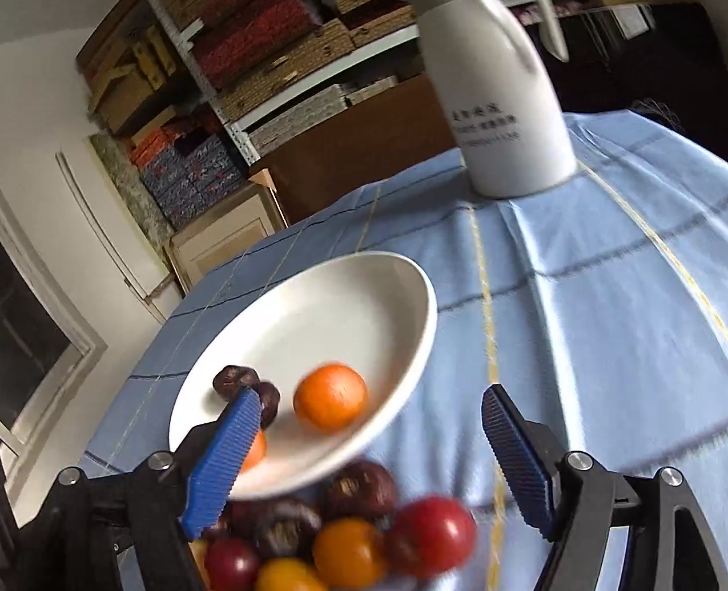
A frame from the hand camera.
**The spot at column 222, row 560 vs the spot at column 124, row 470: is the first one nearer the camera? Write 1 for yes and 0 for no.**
1

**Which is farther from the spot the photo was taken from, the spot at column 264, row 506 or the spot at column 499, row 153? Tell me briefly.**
the spot at column 499, row 153

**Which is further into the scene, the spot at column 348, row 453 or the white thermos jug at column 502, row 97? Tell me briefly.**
The white thermos jug at column 502, row 97 is deeper.

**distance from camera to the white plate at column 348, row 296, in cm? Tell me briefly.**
The white plate at column 348, row 296 sits about 34.7 centimetres away.

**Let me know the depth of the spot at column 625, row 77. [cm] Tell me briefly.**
The camera is 144.5 centimetres from the spot at column 625, row 77.

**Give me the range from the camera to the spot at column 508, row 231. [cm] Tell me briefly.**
Maybe 31.6 centimetres.

